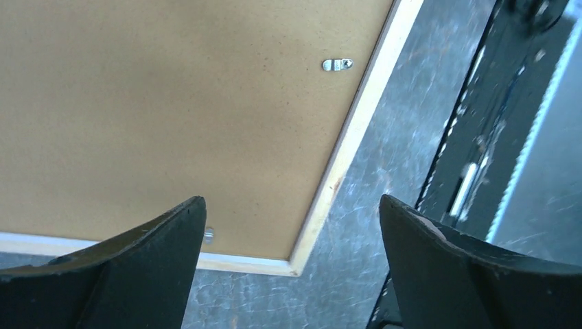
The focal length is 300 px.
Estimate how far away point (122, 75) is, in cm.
20.0
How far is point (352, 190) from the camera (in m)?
0.342
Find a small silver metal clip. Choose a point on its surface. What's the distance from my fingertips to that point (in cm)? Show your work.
Where the fingertips would meet: at (291, 202), depth: about 14.9 cm
Small silver metal clip: at (340, 64), depth: about 21.5 cm
Ahead = object depth - fingertip depth = 21.5 - 14.9 = 6.6 cm
Right of the fingertips: about 3.5 cm
Down from the fingertips: about -9.2 cm
Distance = sqrt(ahead^2 + right^2 + down^2) = sqrt(6.6^2 + 3.5^2 + (-9.2)^2) = 11.9 cm
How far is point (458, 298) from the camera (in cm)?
7.7
